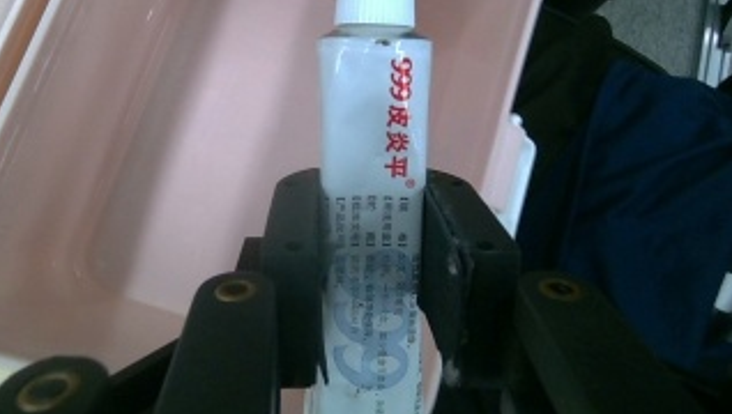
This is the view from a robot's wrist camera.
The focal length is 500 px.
> Calculate the distance from the surface at (176, 37) to the surface at (238, 132). I need it in mm.
Looks like 65 mm.
> I need to know which is nearer the camera, the surface at (176, 37) or the surface at (624, 166).
Closer: the surface at (176, 37)
> How far are the surface at (620, 63) and the surface at (77, 90) from each other, in mm?
Close to 401 mm.
> Quick sanity check: the surface at (238, 132) more than 100 mm out from the camera?
yep
> Find the distance between the surface at (65, 187) and the surface at (624, 166). I need it in mm.
~366 mm
> Out of the surface at (433, 198) and the surface at (620, 63), which is closer in?
The closer one is the surface at (433, 198).
> How far away does the surface at (77, 90) sit from the point where this was shot, in mm?
Looks like 198 mm.
